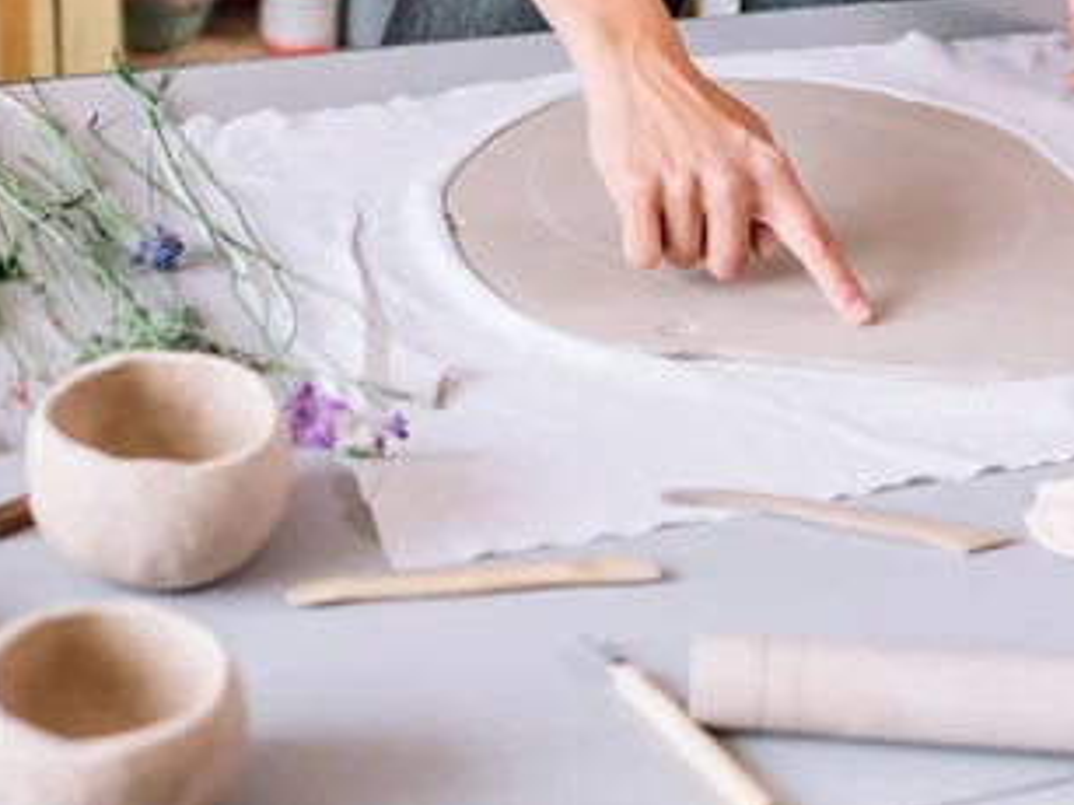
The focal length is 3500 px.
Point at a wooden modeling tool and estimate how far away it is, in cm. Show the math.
Pixel: (477, 582)
Edge pixels: (288, 596), (655, 568)
Span in the image = √((655 - 288)² + (596 - 568)²) = 368 px
Actual span ≈ 14.5 cm
Distance = focal length × actual span / span in the image = 3500 × 14.5 / 368 = 137.9 cm
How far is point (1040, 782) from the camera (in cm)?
131.5
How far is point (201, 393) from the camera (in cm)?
135.3
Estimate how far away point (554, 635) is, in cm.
134.8
